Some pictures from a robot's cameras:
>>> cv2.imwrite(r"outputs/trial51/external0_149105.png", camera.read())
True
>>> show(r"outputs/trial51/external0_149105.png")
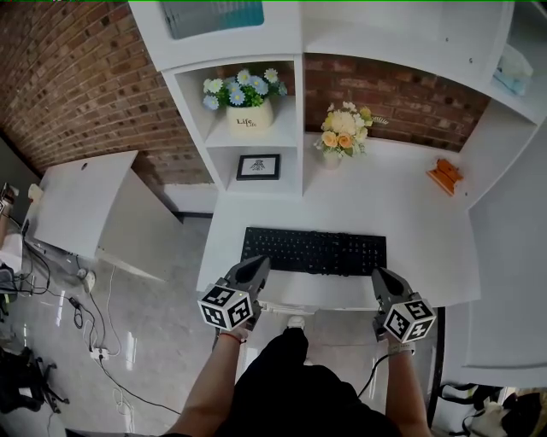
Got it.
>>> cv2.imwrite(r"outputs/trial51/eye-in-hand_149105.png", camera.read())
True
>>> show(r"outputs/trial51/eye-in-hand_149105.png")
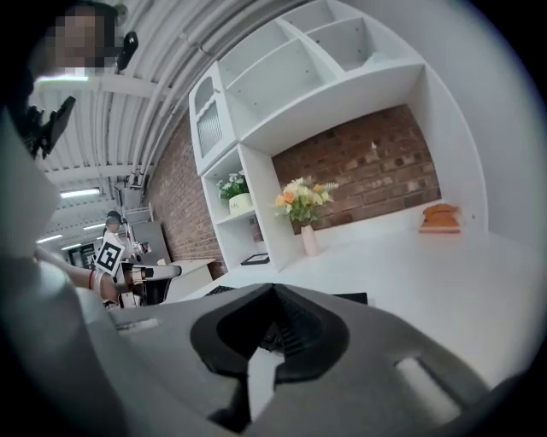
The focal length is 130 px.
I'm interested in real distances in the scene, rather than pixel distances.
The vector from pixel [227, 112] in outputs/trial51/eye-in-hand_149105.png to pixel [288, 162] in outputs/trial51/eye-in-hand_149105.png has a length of thirty-nine centimetres.
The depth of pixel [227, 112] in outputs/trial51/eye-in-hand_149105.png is forty-two centimetres.
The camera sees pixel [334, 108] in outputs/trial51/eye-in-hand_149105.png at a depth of thirty-five centimetres.
